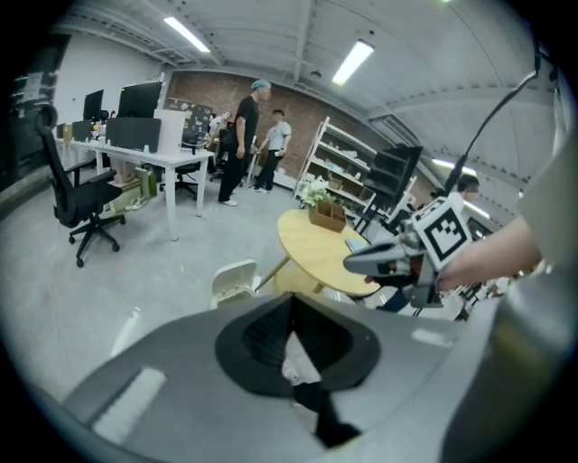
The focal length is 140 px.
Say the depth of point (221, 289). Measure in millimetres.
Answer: roughly 511 millimetres
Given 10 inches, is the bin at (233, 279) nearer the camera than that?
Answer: no
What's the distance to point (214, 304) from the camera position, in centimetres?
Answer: roughly 49.2 centimetres
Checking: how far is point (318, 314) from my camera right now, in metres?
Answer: roughly 0.077 metres
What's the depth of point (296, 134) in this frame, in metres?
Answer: roughly 3.121 metres
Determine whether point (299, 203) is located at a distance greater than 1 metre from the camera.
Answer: yes
